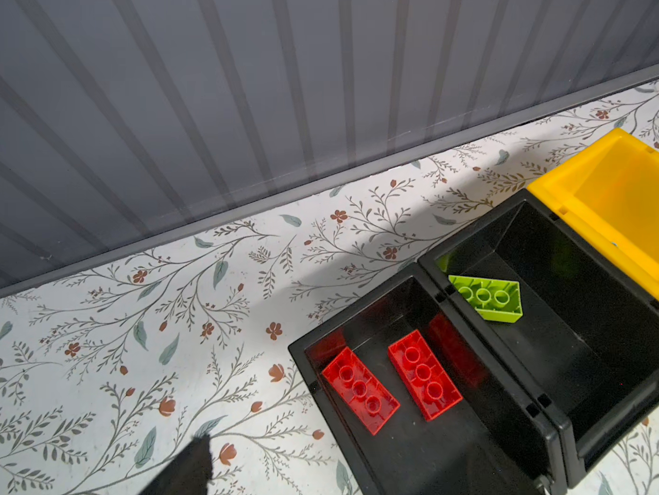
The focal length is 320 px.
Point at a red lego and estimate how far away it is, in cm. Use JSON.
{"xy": [363, 393], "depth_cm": 26.3}
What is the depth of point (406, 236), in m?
0.359
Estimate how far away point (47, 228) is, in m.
0.357
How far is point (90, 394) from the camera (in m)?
0.308
